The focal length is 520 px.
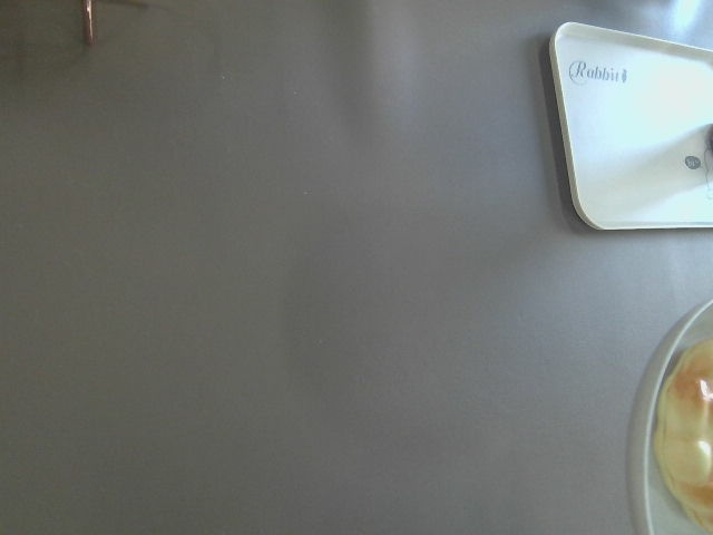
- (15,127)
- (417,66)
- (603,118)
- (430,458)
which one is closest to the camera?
(15,127)

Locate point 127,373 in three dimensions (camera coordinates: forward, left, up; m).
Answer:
(0.337, 0.149, -0.067)

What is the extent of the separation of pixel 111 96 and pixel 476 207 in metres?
0.304

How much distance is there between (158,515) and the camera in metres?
0.331

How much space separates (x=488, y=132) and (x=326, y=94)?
159 millimetres

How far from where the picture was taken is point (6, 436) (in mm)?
307

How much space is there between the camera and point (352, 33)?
44.3cm

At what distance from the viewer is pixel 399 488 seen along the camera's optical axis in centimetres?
39.7

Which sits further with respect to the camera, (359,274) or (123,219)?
(359,274)

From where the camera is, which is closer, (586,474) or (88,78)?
(88,78)

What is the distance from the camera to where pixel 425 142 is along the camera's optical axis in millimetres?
455

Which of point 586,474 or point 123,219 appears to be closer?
point 123,219

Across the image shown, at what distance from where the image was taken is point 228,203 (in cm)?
38.0

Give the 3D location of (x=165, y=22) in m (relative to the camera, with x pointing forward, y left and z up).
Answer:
(0.382, 0.142, 0.183)

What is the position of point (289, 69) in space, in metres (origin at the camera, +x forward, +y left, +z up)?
(0.415, 0.054, 0.161)

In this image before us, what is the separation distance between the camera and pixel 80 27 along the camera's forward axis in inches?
14.13

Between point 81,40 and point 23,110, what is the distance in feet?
0.212

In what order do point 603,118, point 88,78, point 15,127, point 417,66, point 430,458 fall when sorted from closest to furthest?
point 15,127 < point 88,78 < point 430,458 < point 417,66 < point 603,118

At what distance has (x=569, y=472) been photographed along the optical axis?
46.1cm

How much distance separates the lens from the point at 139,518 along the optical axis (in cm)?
32.7

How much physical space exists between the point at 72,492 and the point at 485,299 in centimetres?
33.6

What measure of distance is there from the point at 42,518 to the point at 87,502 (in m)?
0.025

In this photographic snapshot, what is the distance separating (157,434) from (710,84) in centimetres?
71.4
